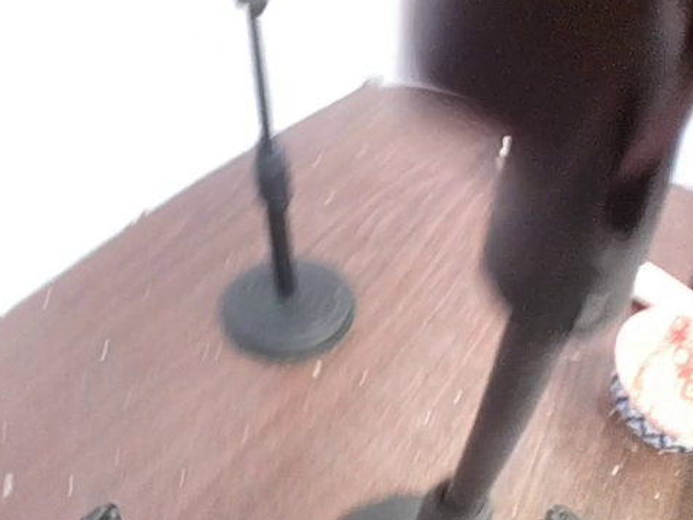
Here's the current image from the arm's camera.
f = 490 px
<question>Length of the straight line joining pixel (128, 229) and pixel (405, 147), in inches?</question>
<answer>Straight line: 13.9 inches.</answer>
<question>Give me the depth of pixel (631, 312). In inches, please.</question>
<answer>Around 15.5 inches.</answer>
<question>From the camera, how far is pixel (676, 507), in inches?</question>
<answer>The depth is 10.0 inches.</answer>
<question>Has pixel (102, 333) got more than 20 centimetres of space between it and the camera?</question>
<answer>yes</answer>
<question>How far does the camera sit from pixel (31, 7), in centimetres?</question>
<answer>34.7 centimetres, roughly.</answer>
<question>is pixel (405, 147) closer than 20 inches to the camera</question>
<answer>no</answer>
